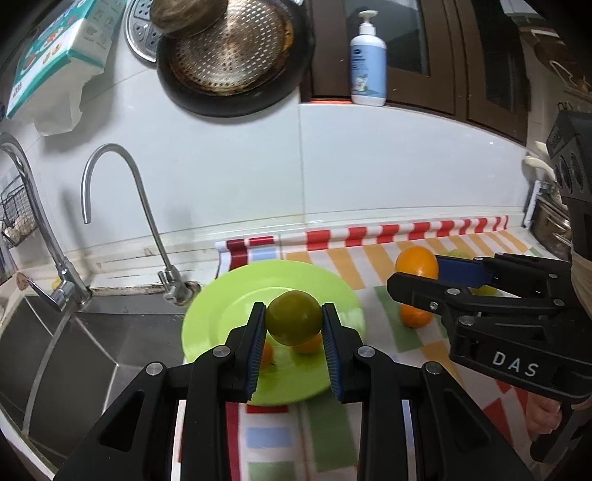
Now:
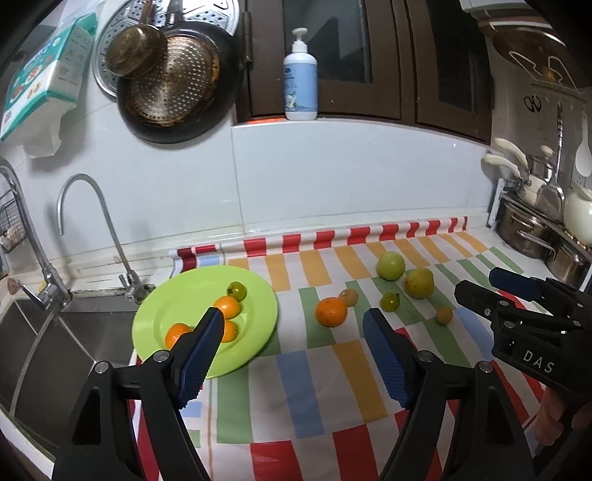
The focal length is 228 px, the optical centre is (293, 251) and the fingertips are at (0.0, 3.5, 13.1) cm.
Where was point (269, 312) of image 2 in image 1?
[355, 313]
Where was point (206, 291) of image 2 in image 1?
[275, 289]
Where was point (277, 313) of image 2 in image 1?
[362, 314]
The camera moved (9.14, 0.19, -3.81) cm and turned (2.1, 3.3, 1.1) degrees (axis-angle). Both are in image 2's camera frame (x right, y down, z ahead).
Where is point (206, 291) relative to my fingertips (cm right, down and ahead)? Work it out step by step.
In image 1: (275, 289)
Lens distortion: too large to triangulate
Estimated depth ≈ 35.0 cm
Right of the camera ≈ -14.3 cm
Down from the camera ≈ 6.4 cm
From the fingertips = (right, down, depth) - fingertips = (-14.3, 6.4, 35.0) - (0.0, 3.5, 13.1) = (-14.3, 2.9, 21.9) cm
Is that point where the fingertips would close? no
